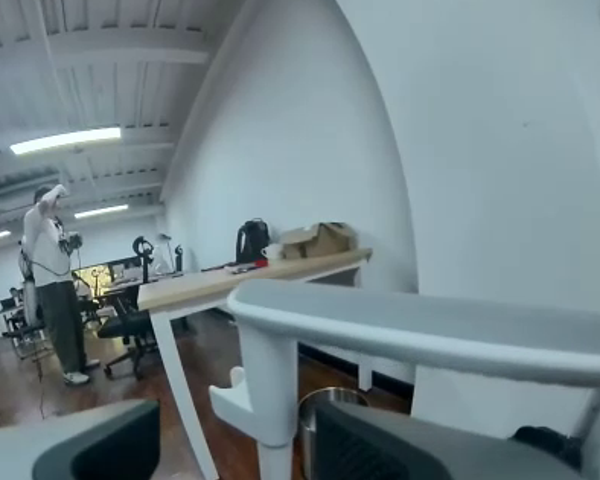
Between point column 210, row 383 and point column 213, row 346, the nearer to the camera turns out to be point column 210, row 383.
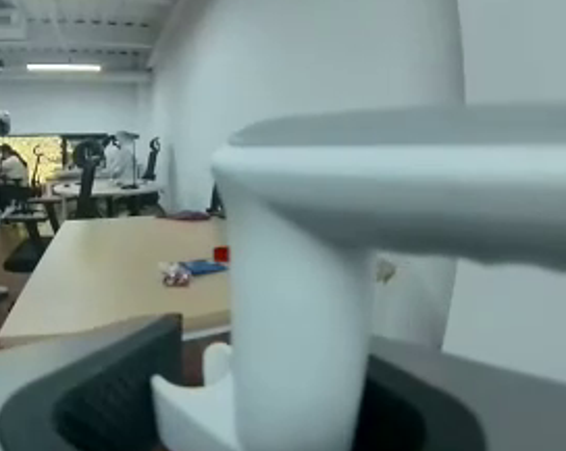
Between point column 296, row 36 and point column 196, row 44, the nearer to the camera turns out to be point column 296, row 36.
